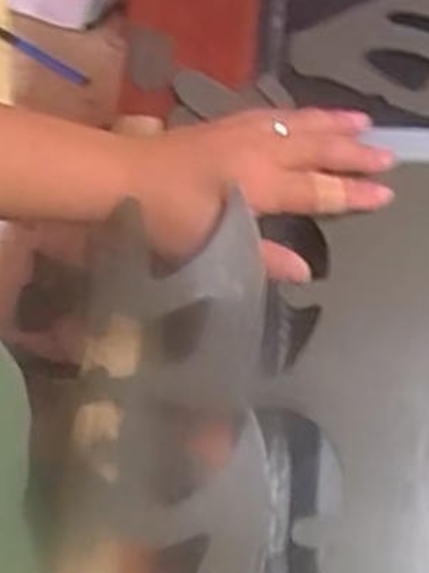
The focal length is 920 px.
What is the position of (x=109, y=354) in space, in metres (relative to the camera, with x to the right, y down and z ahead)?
(-0.058, 0.038, 0.506)

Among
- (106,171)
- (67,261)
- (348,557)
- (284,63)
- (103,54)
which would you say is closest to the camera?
(348,557)

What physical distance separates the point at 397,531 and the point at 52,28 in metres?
0.715

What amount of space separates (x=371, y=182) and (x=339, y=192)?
0.027 m

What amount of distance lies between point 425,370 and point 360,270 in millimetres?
66

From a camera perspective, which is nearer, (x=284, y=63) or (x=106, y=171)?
(x=106, y=171)

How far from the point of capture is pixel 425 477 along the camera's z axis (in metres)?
0.467

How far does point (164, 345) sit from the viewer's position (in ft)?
1.628

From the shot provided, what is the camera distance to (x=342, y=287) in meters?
0.512

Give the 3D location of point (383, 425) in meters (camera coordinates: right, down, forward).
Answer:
(0.088, 0.073, 0.480)

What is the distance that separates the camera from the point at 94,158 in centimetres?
50.6

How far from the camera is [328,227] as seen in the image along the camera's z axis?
527 millimetres

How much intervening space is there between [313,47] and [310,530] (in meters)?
0.338

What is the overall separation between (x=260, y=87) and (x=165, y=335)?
198mm

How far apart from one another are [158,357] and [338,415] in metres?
0.101

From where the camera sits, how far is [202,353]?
48.9cm

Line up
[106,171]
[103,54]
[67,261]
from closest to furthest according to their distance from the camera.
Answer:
1. [106,171]
2. [67,261]
3. [103,54]

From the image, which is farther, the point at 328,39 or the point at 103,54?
the point at 103,54

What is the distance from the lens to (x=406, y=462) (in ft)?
1.545

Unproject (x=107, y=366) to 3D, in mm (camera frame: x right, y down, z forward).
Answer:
(-58, 44, 505)

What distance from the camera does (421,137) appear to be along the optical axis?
1.840 feet

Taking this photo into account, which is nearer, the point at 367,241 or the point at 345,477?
the point at 345,477

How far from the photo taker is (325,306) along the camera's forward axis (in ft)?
1.666
